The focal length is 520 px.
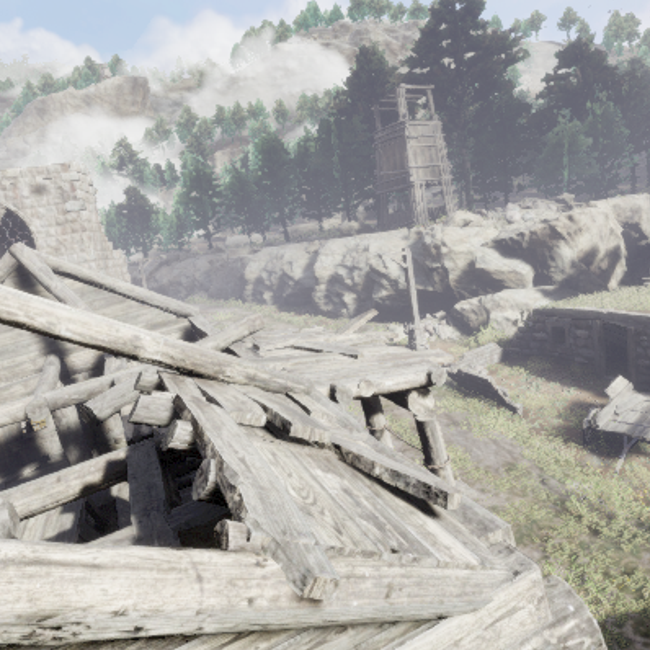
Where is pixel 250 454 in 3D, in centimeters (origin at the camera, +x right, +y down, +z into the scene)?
(-59, 102, 417)

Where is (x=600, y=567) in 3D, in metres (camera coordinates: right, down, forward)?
(5.53, 4.86, 10.94)

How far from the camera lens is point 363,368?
30.5 ft

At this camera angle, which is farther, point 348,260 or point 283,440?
point 348,260

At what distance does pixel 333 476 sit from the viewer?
15.2 ft

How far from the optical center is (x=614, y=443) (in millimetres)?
15375

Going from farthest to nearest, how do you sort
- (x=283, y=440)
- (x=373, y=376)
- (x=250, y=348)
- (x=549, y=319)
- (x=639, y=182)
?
(x=639, y=182) > (x=549, y=319) > (x=250, y=348) > (x=373, y=376) > (x=283, y=440)

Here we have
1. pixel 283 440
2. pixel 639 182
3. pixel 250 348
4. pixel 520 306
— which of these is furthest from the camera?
pixel 639 182

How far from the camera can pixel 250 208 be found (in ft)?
208

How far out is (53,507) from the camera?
691 centimetres

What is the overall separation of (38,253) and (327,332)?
8472 mm

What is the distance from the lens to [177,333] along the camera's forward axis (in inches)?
640

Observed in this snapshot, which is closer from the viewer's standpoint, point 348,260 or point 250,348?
point 250,348

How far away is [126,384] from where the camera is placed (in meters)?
9.42

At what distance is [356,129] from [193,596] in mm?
44695

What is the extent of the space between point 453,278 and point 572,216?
618cm

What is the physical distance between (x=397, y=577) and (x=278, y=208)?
170 feet

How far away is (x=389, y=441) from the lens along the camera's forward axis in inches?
467

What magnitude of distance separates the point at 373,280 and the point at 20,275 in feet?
65.2

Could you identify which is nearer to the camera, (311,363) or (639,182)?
(311,363)

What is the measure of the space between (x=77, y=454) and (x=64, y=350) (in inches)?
133

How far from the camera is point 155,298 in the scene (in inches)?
616

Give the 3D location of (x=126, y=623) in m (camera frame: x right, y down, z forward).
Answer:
(-0.92, 1.37, 2.48)
